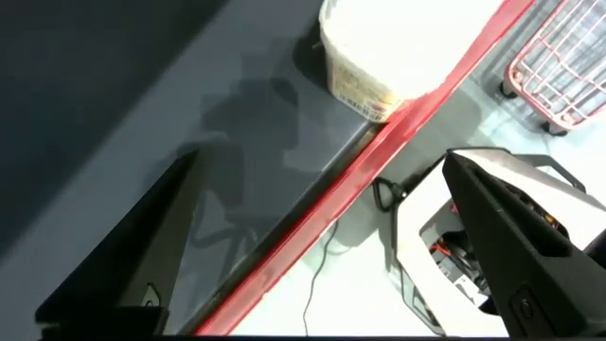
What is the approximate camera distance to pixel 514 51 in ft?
3.517

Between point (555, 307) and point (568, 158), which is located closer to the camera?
point (555, 307)

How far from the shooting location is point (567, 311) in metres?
0.069

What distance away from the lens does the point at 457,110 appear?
109.3 centimetres

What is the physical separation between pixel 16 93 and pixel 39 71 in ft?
0.080

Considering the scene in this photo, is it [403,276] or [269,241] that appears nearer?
[269,241]

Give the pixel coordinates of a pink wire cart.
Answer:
(559,65)

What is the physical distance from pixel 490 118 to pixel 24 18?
4.025 ft

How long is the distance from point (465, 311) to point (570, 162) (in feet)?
2.237

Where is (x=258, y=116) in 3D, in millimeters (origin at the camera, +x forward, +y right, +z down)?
(218, -29, -44)

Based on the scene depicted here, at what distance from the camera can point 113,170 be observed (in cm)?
22.8

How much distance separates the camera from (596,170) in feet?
3.519

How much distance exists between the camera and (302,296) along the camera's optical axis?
3.766 ft

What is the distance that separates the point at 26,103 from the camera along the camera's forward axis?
239mm

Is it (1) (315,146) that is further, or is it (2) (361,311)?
(2) (361,311)

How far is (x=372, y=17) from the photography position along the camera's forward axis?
5.24 inches

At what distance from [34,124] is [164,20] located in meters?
0.128

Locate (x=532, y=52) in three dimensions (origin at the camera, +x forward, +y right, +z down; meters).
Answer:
(1.002, 0.762, -0.413)
